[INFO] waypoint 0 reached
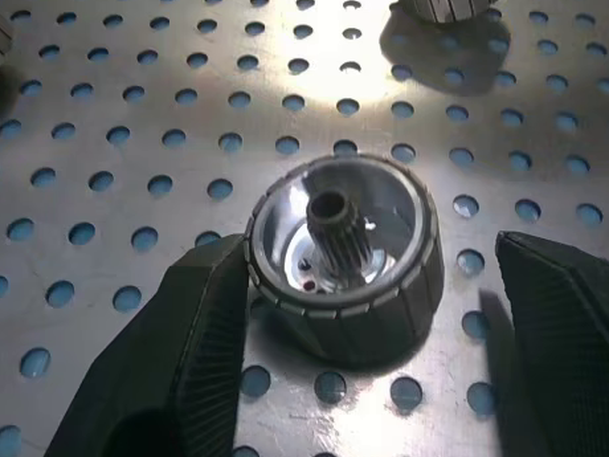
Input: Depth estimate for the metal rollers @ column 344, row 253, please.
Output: Its depth is about 9.3 cm.
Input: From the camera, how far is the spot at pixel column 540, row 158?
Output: 13.3 cm.
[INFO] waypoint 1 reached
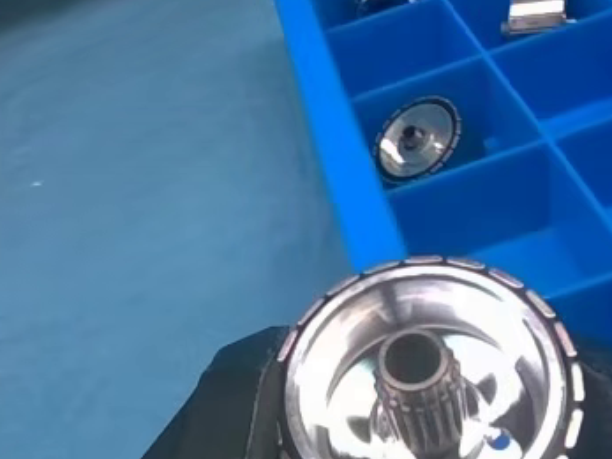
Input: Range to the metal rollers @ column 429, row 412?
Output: The camera is 7.8 cm from the metal rollers @ column 429, row 412.
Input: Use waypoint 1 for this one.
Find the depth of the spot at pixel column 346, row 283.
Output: The camera is 9.8 cm from the spot at pixel column 346, row 283.
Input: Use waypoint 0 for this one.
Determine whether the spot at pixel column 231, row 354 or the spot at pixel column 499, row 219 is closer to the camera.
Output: The spot at pixel column 231, row 354, I think.
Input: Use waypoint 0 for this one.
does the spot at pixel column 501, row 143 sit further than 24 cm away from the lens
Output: No
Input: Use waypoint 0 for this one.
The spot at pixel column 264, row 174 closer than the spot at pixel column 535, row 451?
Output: No
